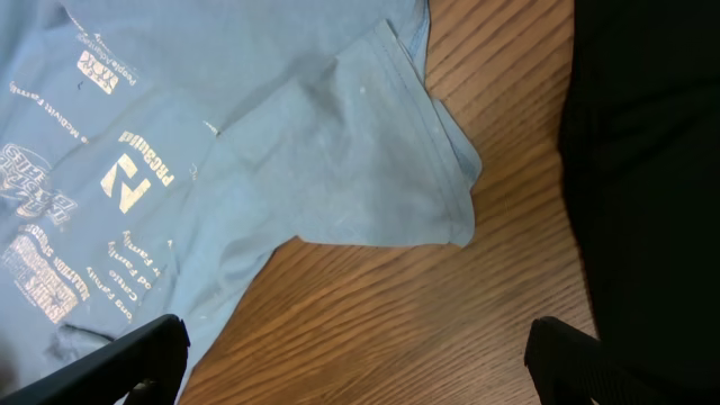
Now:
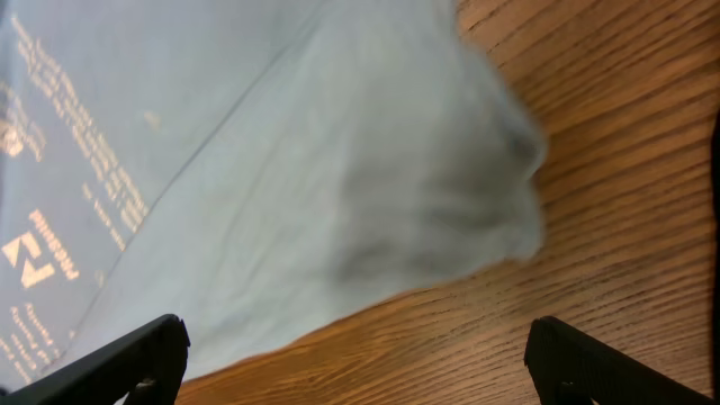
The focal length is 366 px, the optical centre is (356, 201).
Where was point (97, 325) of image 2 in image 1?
hidden
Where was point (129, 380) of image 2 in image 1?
on the gripper
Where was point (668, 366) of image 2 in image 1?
hidden
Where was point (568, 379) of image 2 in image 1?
on the gripper
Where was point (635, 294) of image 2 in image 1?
[542, 300]
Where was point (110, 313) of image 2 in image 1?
hidden
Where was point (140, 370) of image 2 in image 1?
on the gripper
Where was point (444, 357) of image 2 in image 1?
[421, 364]
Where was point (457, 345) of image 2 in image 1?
[428, 354]
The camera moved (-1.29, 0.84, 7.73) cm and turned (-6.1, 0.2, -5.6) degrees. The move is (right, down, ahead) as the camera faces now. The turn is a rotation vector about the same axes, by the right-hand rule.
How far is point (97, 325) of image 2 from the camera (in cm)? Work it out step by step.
Match in image 1: hidden, so can't triangulate
Depth by eye ≈ 28.2 cm
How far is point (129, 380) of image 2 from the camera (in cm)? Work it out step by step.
Match in image 1: it moves with the camera, so can't triangulate
Depth by eye ≈ 7.2 cm
